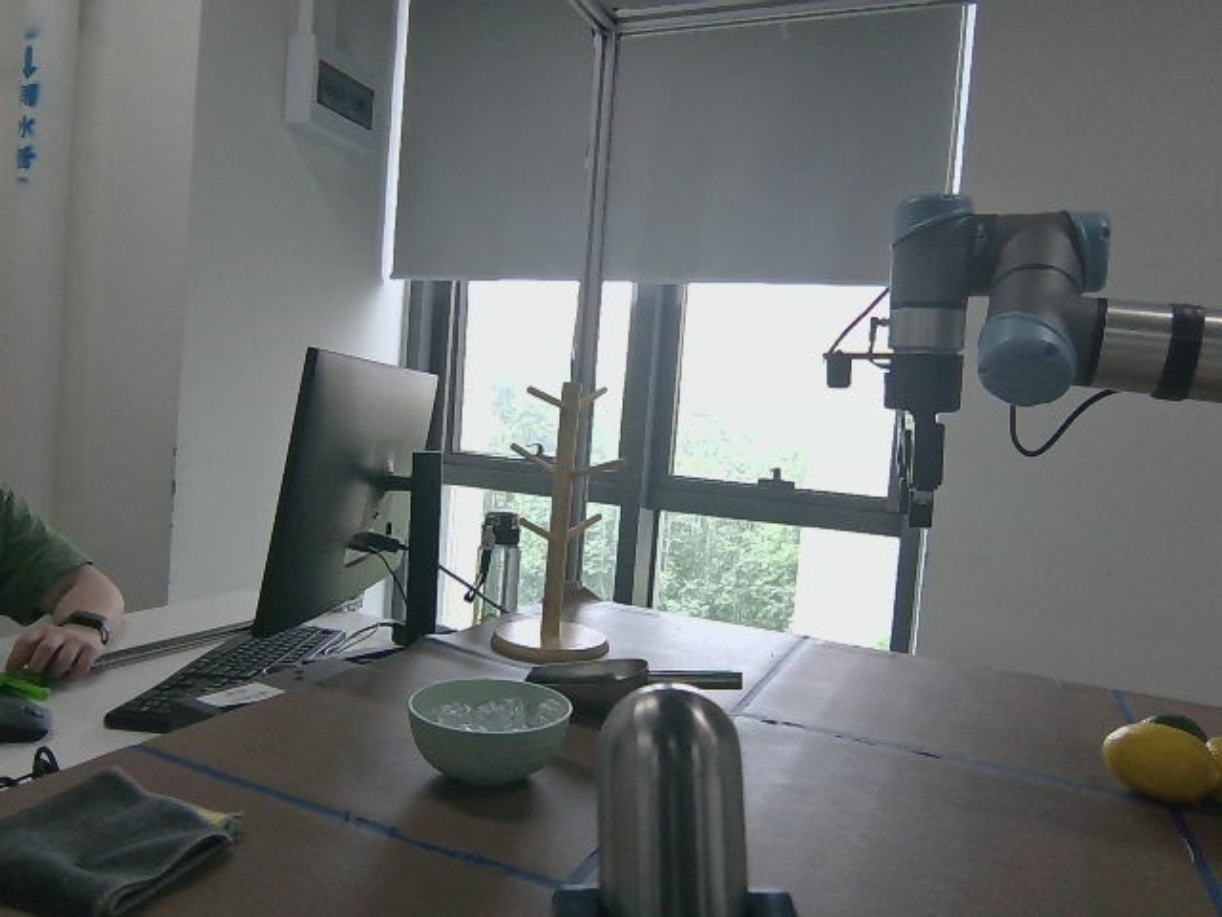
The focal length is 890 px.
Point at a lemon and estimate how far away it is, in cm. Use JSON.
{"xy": [1156, 759], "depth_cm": 77.8}
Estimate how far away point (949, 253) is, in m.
0.85
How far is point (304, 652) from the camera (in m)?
1.30
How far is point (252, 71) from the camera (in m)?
2.33
